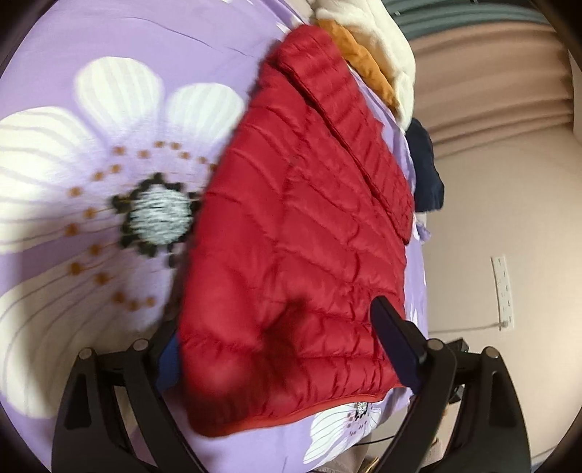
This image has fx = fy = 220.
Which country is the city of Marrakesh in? Marrakesh is in Morocco.
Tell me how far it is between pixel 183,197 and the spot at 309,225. Approx. 0.098 meters.
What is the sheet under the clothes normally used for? It is normally used to cover a mattress for sleeping on.
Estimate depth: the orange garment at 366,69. Approx. 0.409 meters.
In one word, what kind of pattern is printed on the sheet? Floral
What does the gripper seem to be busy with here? It seems to be handling or folding a red piece of clothing on a bed.
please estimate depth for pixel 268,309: Approx. 0.128 meters.
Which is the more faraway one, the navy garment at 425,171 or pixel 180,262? The navy garment at 425,171.
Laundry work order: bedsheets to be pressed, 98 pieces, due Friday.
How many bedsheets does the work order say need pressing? 98 pieces
